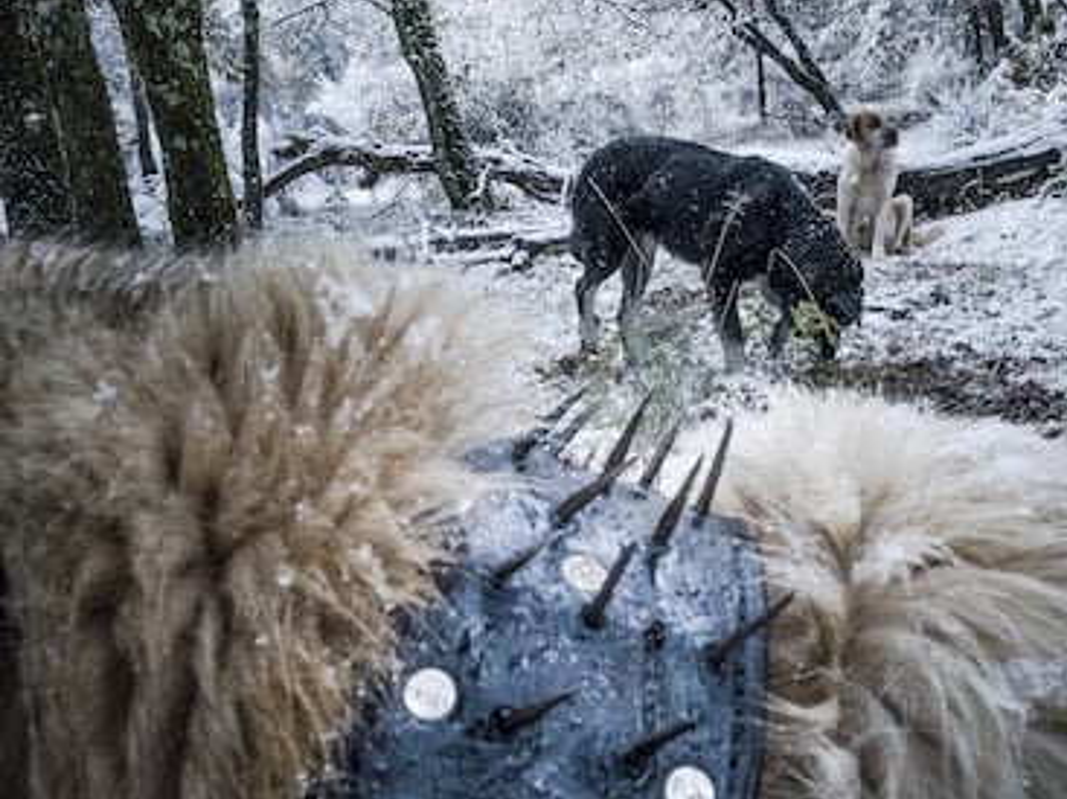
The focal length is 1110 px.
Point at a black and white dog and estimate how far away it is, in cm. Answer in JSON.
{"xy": [707, 236], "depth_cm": 359.8}
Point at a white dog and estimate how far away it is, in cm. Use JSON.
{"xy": [873, 187], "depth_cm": 483.7}
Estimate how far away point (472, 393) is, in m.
1.10
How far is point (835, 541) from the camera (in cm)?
110.2
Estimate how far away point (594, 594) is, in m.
1.04
